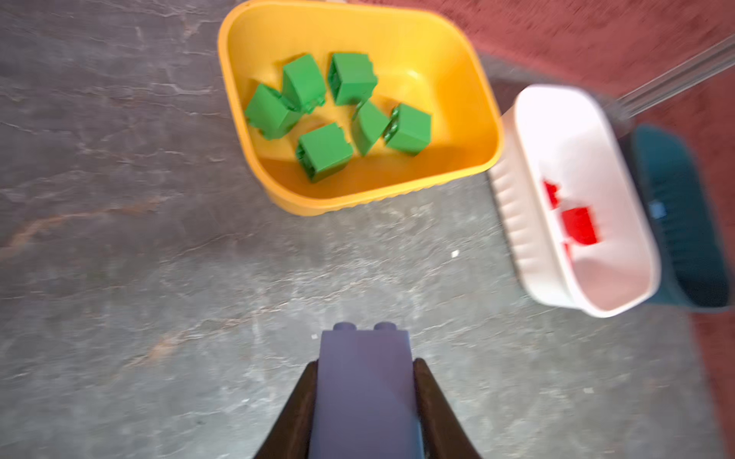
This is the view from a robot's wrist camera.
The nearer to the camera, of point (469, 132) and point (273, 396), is point (273, 396).
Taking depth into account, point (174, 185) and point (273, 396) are 17.6 centimeters apart.
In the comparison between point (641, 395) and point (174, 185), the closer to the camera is point (174, 185).
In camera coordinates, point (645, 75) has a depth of 49.0 centimeters.
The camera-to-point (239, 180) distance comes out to 22.8 centimeters.
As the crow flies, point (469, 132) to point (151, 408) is 35.9 centimeters.
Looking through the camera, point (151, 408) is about 17.6 centimeters away.
